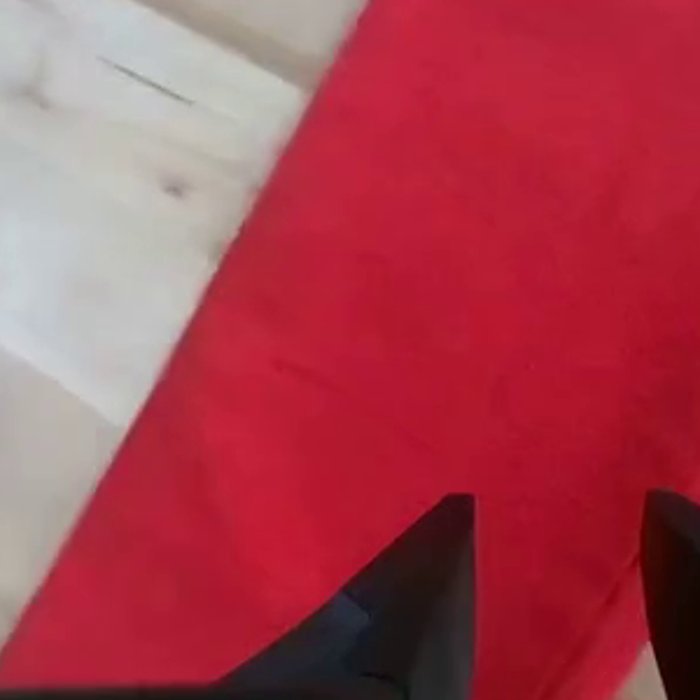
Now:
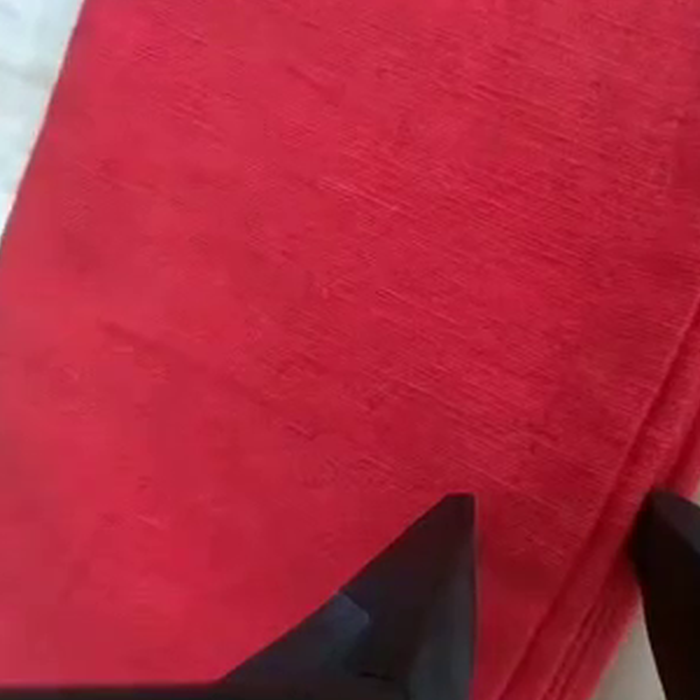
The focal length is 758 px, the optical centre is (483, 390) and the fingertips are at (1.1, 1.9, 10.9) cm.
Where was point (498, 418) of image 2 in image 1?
[584, 455]
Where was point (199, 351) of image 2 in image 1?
[355, 388]
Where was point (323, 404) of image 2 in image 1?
[451, 437]
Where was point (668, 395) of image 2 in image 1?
out of view
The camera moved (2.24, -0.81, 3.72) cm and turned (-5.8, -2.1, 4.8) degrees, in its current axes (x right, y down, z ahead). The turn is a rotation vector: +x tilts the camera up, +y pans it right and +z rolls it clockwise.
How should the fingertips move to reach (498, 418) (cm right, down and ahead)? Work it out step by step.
In image 1: (584, 455)
Lens distortion: small
Corrected for the turn = (584, 455) rotated by (5.8, 2.1, -4.8) degrees = (614, 368)
Shift in x = 614 - 498 = 116 px
Pixels from centre = 614 - 483 = 131 px
Depth = (focal length * move right - pixels from centre * move ahead) / shift = (758 * 2.24 - 131 * 3.72) / 116 = (1697.92 - 487.32) / 116 = 1210.6 / 116 = 10.4 cm
Right of the camera = (x - centre x) * depth / focal length = (498 - 483) * 10.4 / 758 = 0.2 cm
Down from the camera = (y - centre y) * depth / focal length = (418 - 390) * 10.4 / 758 = 0.4 cm
Offset = (right, down, depth) - fingertips = (0.2, 0.4, 10.4) - (1.1, 1.9, 10.9) = (-0.9, -1.5, -0.5) cm
If I closed now, would that point be between the fingertips? maybe
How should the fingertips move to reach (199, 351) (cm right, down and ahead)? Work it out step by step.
In image 1: (355, 388)
Lens distortion: small
Corrected for the turn = (355, 388) rotated by (5.8, 2.1, -4.8) degrees = (380, 321)
Shift in x = 380 - 199 = 181 px
Pixels from centre = 380 - 483 = -103 px
Depth = (focal length * move right - pixels from centre * move ahead) / shift = (758 * 2.24 - (-103) * 3.72) / 181 = (1697.92 - (-383.16)) / 181 = 2081.08 / 181 = 11.5 cm
Right of the camera = (x - centre x) * depth / focal length = (199 - 483) * 11.5 / 758 = -4.3 cm
Down from the camera = (y - centre y) * depth / focal length = (351 - 390) * 11.5 / 758 = -0.6 cm
Offset = (right, down, depth) - fingertips = (-4.3, -0.6, 11.5) - (1.1, 1.9, 10.9) = (-5.4, -2.5, 0.6) cm
If I closed now, would that point be between the fingertips? no
